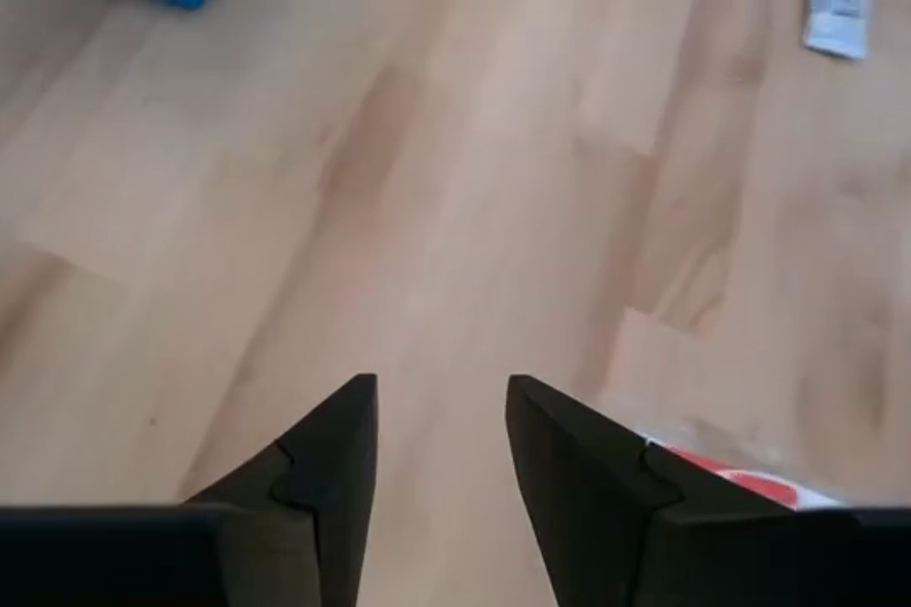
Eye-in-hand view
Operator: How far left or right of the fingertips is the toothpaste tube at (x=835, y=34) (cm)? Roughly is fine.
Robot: Right by 24 centimetres
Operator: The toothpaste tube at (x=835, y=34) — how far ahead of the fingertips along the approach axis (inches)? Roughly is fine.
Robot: 10 inches
